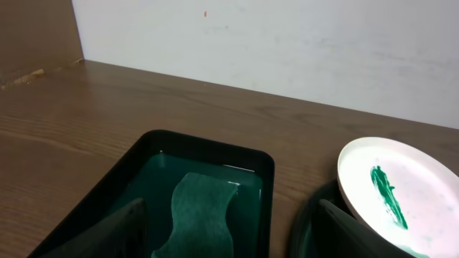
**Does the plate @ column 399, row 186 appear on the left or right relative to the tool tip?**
Right.

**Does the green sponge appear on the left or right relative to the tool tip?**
Left.

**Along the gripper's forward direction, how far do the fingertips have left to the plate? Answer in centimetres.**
18.1 cm.

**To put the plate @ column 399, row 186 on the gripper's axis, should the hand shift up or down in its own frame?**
Down.

